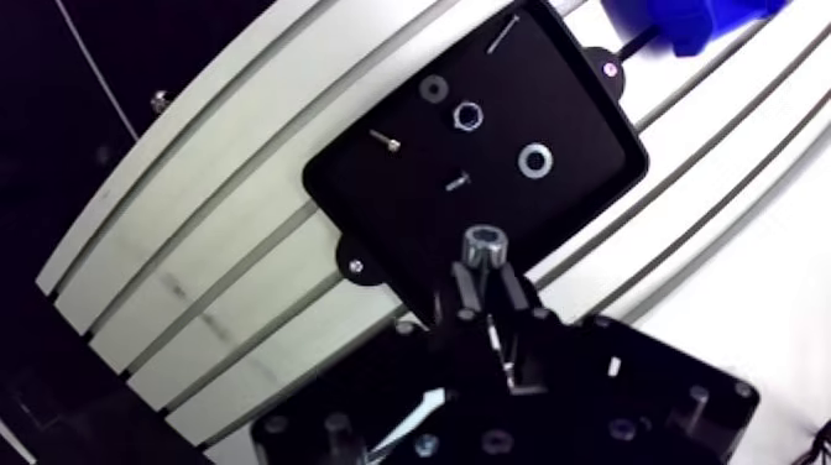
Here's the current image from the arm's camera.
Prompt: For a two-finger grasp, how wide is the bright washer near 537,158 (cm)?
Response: 2.5 cm

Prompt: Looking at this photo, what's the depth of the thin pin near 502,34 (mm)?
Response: 282 mm

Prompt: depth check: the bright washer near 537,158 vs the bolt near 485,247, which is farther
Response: the bright washer

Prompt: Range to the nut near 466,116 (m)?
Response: 0.299 m

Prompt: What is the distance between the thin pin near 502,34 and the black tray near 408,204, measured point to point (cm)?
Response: 13.1 cm

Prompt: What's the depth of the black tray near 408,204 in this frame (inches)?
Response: 12.6 in

